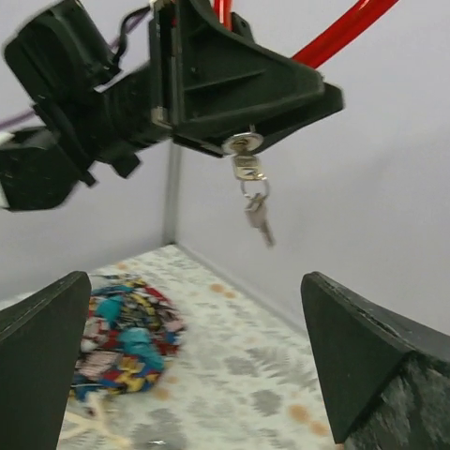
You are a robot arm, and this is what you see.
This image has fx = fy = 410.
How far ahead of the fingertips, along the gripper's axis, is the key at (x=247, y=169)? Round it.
Approx. 10cm.
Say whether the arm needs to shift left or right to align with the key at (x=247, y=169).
Right, that's it.
